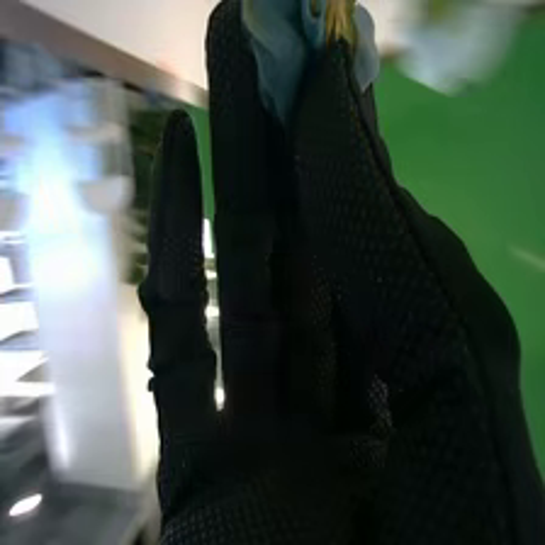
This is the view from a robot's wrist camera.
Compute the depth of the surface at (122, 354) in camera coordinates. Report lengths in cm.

254.2 centimetres

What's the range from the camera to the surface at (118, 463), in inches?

105.9 inches

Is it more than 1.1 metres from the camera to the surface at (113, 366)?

yes

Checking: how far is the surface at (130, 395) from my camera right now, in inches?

101.7 inches

